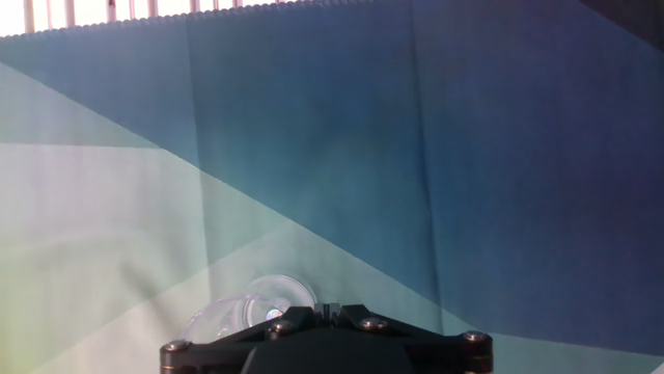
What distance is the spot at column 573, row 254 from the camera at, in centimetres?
Somewhere near 41.3 cm.
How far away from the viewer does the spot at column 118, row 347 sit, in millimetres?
That's 430 mm.
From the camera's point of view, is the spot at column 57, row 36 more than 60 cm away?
No.
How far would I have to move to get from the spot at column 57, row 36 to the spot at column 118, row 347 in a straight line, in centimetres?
Around 29.3 cm.
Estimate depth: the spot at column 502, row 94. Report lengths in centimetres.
That's 41.9 cm.
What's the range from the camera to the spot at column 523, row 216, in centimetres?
41.6 cm or so.
